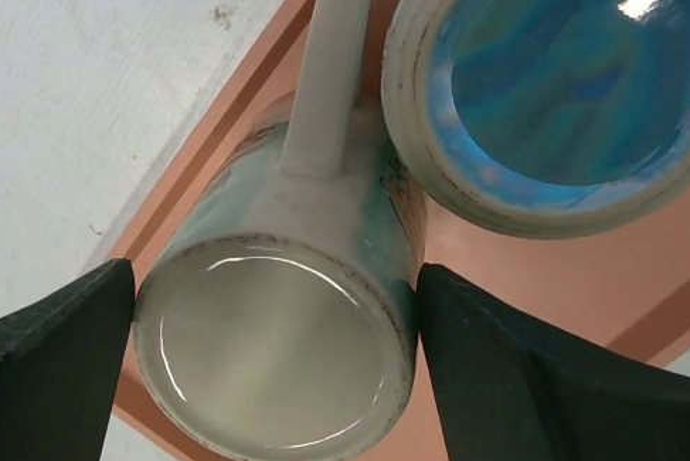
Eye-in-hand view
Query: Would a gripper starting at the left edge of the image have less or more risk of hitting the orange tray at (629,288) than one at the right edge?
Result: Less
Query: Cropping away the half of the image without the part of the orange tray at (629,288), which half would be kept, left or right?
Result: Right
